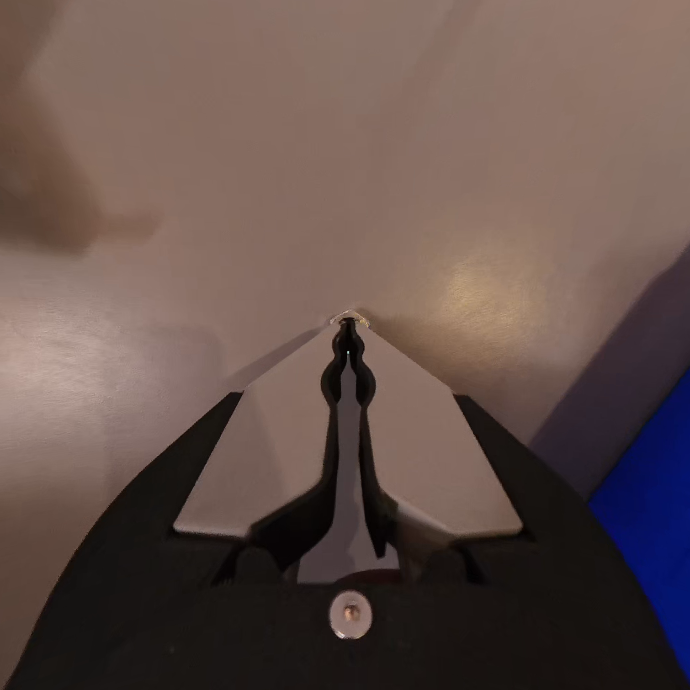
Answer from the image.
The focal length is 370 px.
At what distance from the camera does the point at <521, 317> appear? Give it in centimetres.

16.2 cm

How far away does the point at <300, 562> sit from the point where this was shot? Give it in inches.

6.4 in

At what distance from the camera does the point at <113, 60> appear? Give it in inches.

6.1 in

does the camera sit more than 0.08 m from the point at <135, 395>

yes

